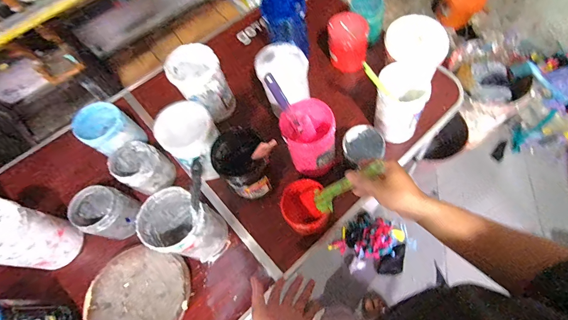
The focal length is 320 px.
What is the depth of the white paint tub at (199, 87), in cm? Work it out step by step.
Endpoints: (175, 48), (234, 111)
Real span ≈ 17.9 cm
Apparent span = sqrt((234 - 175)^2 + (111 - 48)^2) = 86 px
Depth = focal length * real span / apparent span = 320 * 17.9 / 86 = 66.6 cm
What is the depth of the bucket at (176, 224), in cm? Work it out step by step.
Endpoints: (144, 201), (220, 256)
Real span ≈ 16.0 cm
Apparent span = sqrt((220 - 144)^2 + (256 - 201)^2) = 94 px
Depth = focal length * real span / apparent span = 320 * 16.0 / 94 = 54.5 cm
